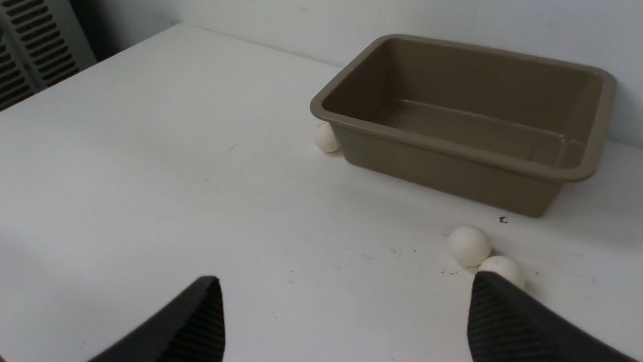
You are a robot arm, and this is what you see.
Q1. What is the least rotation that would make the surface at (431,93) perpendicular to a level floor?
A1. approximately 5 degrees

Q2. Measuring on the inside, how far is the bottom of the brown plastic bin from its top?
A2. approximately 91 millimetres

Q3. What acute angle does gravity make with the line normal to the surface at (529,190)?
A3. approximately 72 degrees

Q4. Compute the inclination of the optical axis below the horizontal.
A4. approximately 41 degrees

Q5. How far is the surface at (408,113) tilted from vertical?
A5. approximately 90 degrees

